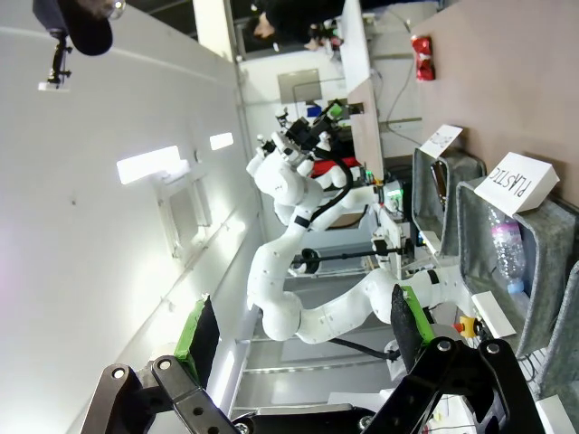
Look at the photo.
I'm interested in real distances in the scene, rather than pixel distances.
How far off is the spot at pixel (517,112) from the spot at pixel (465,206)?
approx. 20.2 centimeters

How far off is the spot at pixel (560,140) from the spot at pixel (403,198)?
approx. 135.4 centimeters

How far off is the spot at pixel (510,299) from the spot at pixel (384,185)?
approx. 131.8 centimeters

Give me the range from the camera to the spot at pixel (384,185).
approx. 172.9 centimeters

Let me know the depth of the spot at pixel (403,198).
approx. 163.9 centimeters

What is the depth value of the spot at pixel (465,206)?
approx. 54.2 centimeters

